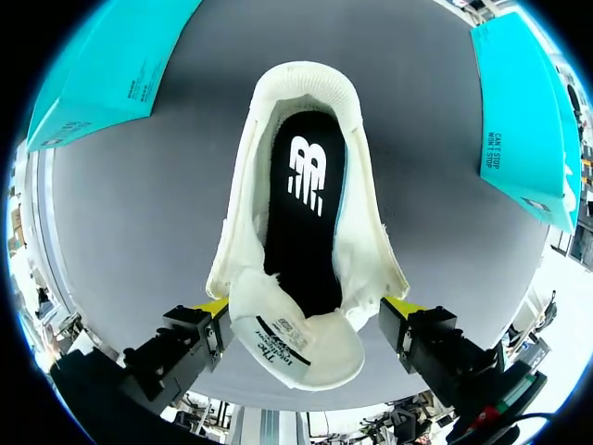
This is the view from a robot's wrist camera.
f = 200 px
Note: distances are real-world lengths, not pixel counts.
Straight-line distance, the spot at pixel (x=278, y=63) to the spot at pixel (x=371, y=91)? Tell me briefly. Straight line: 9.8 centimeters.
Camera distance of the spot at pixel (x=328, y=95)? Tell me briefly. Somewhere near 6.7 centimeters.
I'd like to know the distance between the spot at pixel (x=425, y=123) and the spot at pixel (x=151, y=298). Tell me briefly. 44.7 centimeters or so.
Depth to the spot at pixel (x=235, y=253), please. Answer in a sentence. It's 10.3 centimeters away.
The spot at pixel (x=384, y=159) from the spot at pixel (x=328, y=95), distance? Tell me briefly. Around 13.1 centimeters.
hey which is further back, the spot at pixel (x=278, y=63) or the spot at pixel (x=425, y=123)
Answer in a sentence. The spot at pixel (x=425, y=123), it's more distant.
